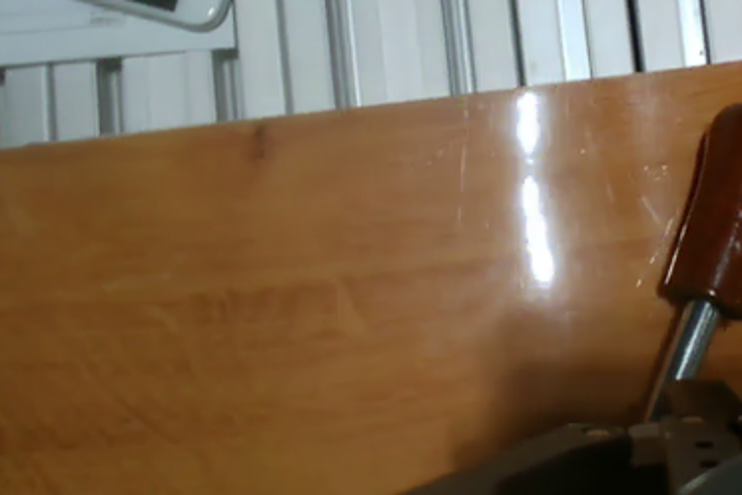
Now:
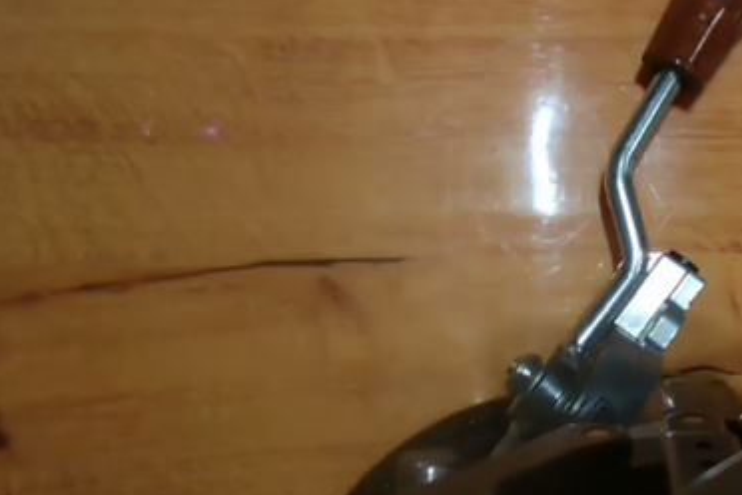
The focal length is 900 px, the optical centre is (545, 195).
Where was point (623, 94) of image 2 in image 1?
[646, 312]
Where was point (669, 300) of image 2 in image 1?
out of view
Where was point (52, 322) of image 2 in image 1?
out of view
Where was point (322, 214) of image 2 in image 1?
out of view
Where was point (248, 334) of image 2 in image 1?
out of view
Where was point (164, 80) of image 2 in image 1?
[78, 364]
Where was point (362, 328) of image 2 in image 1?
out of view
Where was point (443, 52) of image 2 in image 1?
[420, 286]
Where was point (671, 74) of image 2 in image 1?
[707, 305]
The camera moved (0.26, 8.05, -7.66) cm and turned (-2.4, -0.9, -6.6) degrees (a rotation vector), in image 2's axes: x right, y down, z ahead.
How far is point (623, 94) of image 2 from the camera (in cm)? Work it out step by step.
Match in image 1: (646, 312)
Lens distortion: small
Corrected for the turn = (646, 312) rotated by (2.4, 0.9, 6.6) degrees = (648, 286)
Parallax in y = 286 - 94 = 192 px
Pixels from centre = 286 - 195 = 91 px
Depth = (focal length * move down - pixels from centre * move ahead) / parallax = (900 * 8.05 - 91 * (-7.66)) / 192 = (7245 - (-697.06)) / 192 = 7942.06 / 192 = 41.4 cm
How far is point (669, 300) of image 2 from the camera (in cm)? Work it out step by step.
Match in image 1: out of view, so can't triangulate
Depth by eye: about 37.2 cm
